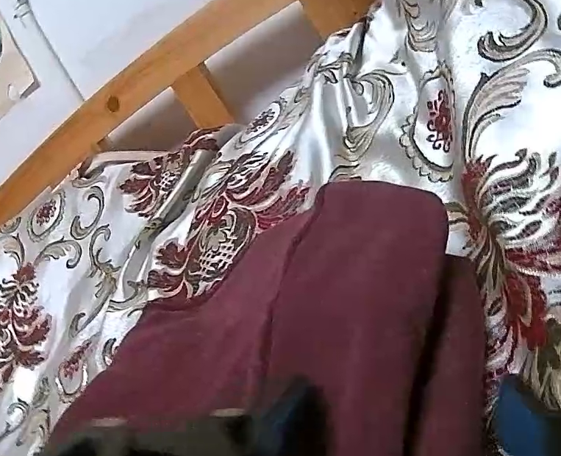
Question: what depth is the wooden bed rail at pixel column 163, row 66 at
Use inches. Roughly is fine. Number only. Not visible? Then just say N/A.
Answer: 25

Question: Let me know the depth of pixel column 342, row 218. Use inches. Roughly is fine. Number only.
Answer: 8

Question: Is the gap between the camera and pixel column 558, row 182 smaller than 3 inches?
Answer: no

